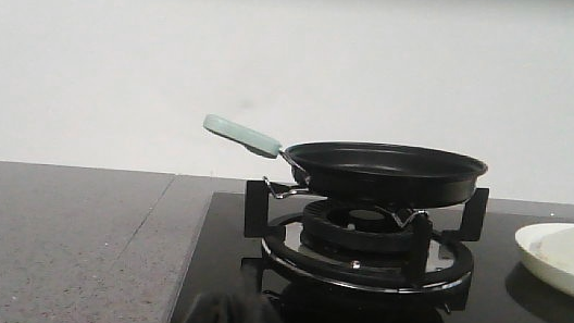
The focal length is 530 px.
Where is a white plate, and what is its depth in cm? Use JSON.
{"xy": [551, 247], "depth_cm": 50.5}
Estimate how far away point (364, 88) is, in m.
0.710
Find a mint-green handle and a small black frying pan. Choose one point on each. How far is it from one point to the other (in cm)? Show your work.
Mint-green handle: at (263, 146), depth ~ 37.2 cm
Small black frying pan: at (399, 176), depth ~ 37.4 cm
Gap in the image plane ~ 9.7 cm
Depth gap = 37.4 - 37.2 = 0.2 cm
Total distance = sqrt(gap in the image plane**2 + depth gap**2) = sqrt(9.7**2 + 0.2**2) = 9.7 cm
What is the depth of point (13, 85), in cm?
72.5
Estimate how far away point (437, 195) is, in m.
0.380
